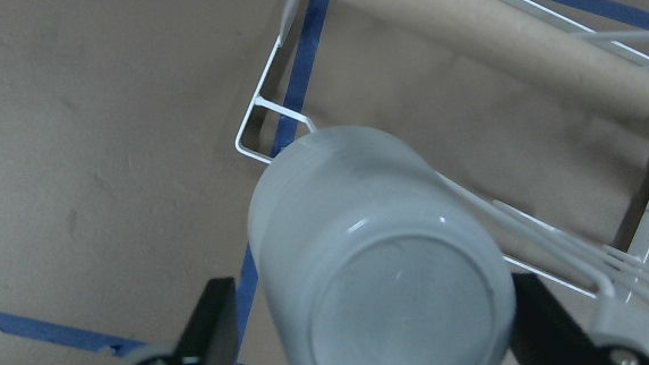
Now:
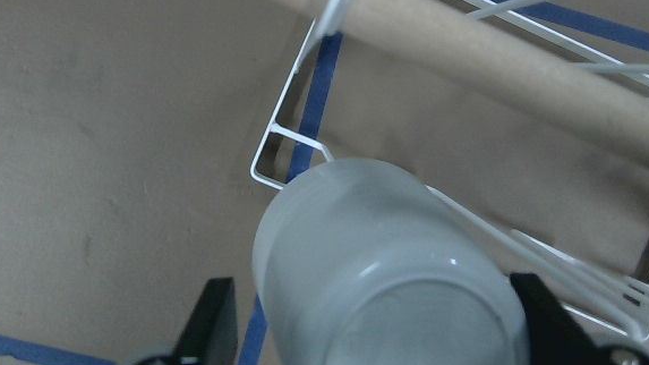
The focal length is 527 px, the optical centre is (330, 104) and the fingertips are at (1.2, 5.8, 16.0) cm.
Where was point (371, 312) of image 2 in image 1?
[355, 267]
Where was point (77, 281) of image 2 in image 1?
[63, 255]
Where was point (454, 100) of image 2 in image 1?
[437, 73]
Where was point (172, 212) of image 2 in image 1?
[157, 185]
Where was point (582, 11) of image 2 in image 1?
out of view
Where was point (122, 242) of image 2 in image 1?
[108, 215]
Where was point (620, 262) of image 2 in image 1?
[599, 232]
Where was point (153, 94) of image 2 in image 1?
[136, 68]
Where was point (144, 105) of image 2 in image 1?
[127, 79]
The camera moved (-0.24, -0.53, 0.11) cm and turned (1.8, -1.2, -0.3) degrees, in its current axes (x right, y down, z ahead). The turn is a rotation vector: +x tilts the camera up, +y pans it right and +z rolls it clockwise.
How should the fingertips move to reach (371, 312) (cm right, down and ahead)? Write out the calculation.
Match in image 1: (355, 267)
Lens distortion: small
With the camera's turn undone = (355, 267) rotated by (-1.8, 1.2, 0.3) degrees = (365, 286)
Shift in y = 286 - 312 = -26 px
Pixels from centre = 286 - 104 = 182 px
Depth = (focal length * move down - pixels from centre * move ahead) / shift = (527 * (-0.53) - 182 * 0.11) / (-26) = (-279.31 - 20.02) / (-26) = -299.33 / (-26) = 11.5 cm
Right of the camera = (x - centre x) * depth / focal length = (371 - 330) * 11.5 / 527 = 0.9 cm
Down from the camera = (y - centre y) * depth / focal length = (312 - 104) * 11.5 / 527 = 4.5 cm
Offset = (right, down, depth) - fingertips = (0.9, 4.5, 11.5) - (1.2, 5.8, 16.0) = (-0.3, -1.3, -4.5) cm
Would the fingertips close on that exact spot? maybe
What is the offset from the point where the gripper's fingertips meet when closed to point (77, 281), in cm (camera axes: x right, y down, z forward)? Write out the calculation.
Match in image 1: (63, 255)
Lens distortion: small
With the camera's turn undone = (63, 255) rotated by (-1.8, 1.2, 0.3) degrees = (73, 270)
Shift in y = 270 - 281 = -11 px
Pixels from centre = 270 - 104 = 166 px
Depth = (focal length * move down - pixels from centre * move ahead) / shift = (527 * (-0.53) - 166 * 0.11) / (-11) = (-279.31 - 18.26) / (-11) = -297.57 / (-11) = 27.1 cm
Right of the camera = (x - centre x) * depth / focal length = (77 - 330) * 27.1 / 527 = -13.0 cm
Down from the camera = (y - centre y) * depth / focal length = (281 - 104) * 27.1 / 527 = 9.1 cm
Offset = (right, down, depth) - fingertips = (-13.0, 9.1, 27.1) - (1.2, 5.8, 16.0) = (-14.2, 3.3, 11.1) cm
Would the fingertips close on that exact spot? no
